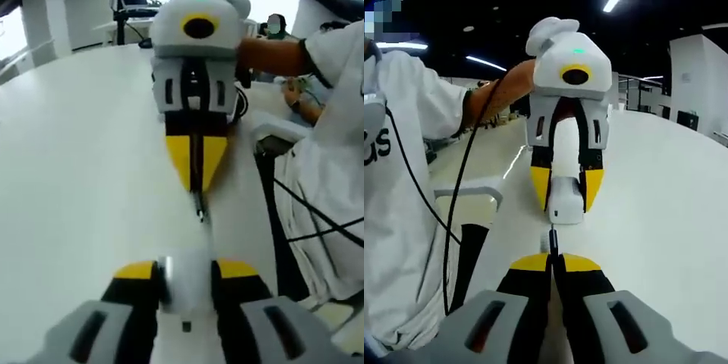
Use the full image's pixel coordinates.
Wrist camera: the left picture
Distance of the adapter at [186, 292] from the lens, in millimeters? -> Measured from the camera, the adapter at [186, 292] is 89 mm away.
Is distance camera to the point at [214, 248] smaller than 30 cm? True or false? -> true
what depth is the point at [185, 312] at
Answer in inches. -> The camera sees the point at [185, 312] at a depth of 3.2 in.
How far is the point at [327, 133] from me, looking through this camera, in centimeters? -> In this image, the depth of the point at [327, 133] is roughly 25.2 cm.
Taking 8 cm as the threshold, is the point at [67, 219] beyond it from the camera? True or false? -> true
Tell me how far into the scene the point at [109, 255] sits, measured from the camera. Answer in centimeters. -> The point at [109, 255] lies at roughly 13.1 cm from the camera.
